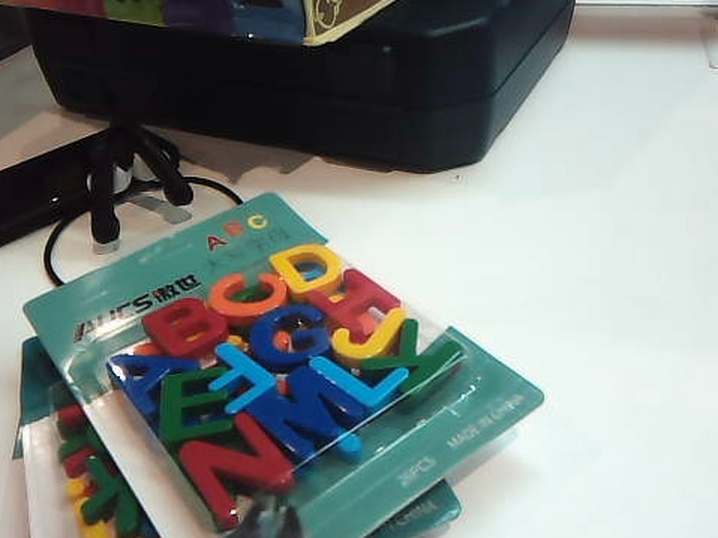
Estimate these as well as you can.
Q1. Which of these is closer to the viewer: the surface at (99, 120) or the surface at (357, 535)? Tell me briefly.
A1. The surface at (357, 535) is nearer.

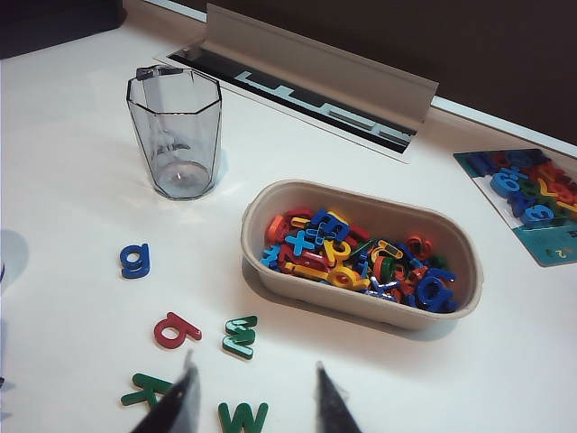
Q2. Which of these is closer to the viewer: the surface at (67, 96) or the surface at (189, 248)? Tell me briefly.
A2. The surface at (189, 248) is nearer.

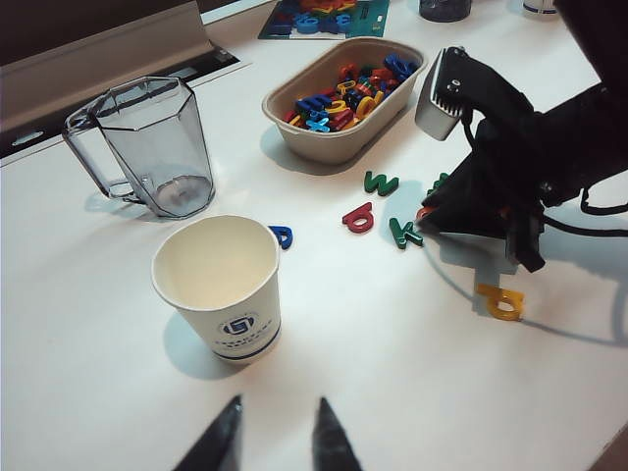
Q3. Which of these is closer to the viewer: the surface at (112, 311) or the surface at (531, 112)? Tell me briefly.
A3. The surface at (531, 112) is nearer.

